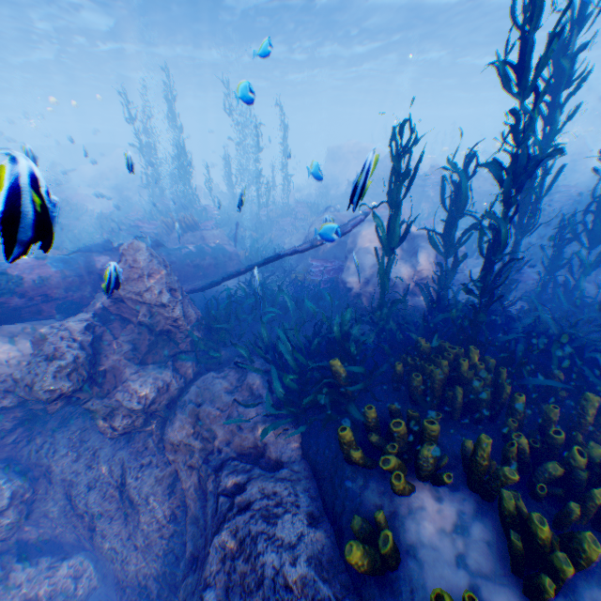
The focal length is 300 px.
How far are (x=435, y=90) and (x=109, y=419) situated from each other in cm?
5358

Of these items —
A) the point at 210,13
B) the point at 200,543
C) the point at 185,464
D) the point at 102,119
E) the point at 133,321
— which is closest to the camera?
the point at 200,543

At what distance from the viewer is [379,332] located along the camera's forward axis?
5992mm

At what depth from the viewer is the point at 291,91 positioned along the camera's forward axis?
40.8 meters

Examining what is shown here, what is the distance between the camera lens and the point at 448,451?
349 centimetres

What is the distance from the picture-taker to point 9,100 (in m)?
41.7

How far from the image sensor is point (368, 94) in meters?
43.6

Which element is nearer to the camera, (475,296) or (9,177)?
(9,177)

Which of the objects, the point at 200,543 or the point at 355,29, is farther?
the point at 355,29

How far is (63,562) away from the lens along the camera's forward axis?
630cm

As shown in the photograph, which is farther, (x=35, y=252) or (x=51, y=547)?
(x=35, y=252)

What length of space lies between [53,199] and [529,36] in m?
4.92

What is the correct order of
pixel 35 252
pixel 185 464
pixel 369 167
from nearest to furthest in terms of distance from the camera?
pixel 369 167
pixel 185 464
pixel 35 252

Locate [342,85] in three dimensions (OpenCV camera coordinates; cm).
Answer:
(535, -2747, 3847)

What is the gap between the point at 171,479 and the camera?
5.45 metres

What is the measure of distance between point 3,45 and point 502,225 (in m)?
37.7

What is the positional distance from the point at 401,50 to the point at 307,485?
3471 centimetres

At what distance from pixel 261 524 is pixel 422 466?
6.00 ft

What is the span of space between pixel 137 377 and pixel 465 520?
5.35 m

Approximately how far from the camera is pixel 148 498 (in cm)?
541

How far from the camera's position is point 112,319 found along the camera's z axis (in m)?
6.58

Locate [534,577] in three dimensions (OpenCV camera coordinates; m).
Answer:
(1.70, 2.02, 2.19)

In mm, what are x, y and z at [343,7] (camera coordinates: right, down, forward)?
(2708, -18600, 19047)
